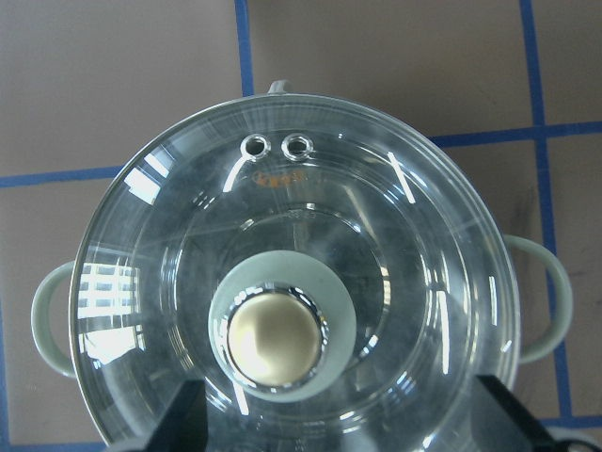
Seen from the camera, the surface at x=494, y=139 lies further off than the surface at x=139, y=298 by about 10.2 centimeters.
The estimated depth of the surface at x=150, y=21 from the camera is 38.4 centimeters.
From the lens, the surface at x=484, y=93 is about 36.3 centimeters away.
As the crow flies, the surface at x=150, y=21 to the surface at x=484, y=93 is 29.7 centimeters.
Measured from the camera, the surface at x=566, y=40 is 35.9 centimeters away.
The picture puts the surface at x=512, y=210 at a depth of 36.0 centimeters.
